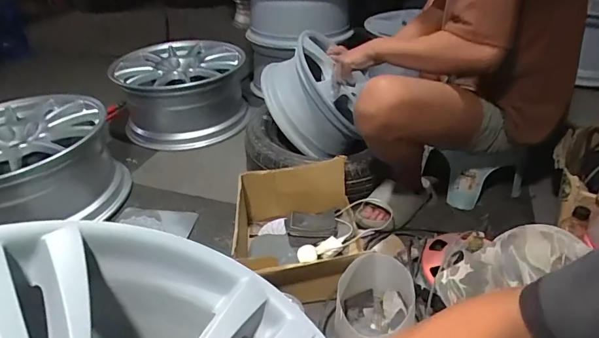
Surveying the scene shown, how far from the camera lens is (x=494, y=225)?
1089 millimetres

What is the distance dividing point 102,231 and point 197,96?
3.055 feet

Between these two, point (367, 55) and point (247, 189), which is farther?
point (247, 189)

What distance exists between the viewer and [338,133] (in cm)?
115.3

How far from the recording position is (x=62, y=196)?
3.653 feet

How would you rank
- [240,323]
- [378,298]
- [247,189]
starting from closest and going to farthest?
[240,323] → [378,298] → [247,189]

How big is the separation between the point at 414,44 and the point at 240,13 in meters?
2.105

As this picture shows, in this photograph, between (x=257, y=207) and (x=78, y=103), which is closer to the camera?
(x=257, y=207)

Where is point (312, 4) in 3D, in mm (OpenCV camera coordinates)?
(45, -584, 1454)

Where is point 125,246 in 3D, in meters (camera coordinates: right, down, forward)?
(-0.210, 0.093, 0.492)

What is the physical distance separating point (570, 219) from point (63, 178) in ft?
4.045

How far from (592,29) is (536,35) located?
2.531 ft

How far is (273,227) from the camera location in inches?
42.09

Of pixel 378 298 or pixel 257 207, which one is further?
pixel 257 207

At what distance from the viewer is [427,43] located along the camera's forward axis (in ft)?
2.687

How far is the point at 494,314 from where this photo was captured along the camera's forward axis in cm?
32.7

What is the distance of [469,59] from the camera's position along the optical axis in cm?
79.4

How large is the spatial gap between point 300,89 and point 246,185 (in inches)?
11.79

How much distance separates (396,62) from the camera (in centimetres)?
89.2

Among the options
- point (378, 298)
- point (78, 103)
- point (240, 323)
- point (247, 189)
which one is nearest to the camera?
point (240, 323)

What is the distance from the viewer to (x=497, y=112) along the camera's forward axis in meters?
0.895

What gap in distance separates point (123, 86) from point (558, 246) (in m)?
1.351

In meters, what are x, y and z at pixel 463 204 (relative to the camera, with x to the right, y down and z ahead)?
(0.452, 0.097, 1.126)
